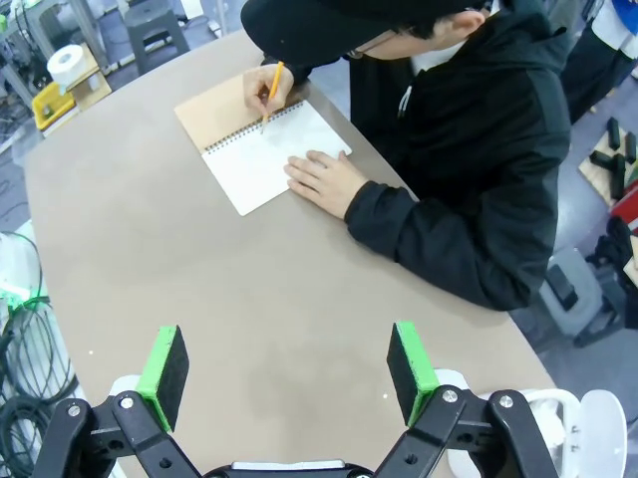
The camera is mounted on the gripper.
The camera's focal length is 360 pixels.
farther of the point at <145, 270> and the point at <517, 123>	point at <145, 270>
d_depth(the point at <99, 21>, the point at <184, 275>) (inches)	64
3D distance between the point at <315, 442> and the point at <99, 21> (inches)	128
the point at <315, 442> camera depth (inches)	16
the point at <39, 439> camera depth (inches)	20
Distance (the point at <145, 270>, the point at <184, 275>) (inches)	3
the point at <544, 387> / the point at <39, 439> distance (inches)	36
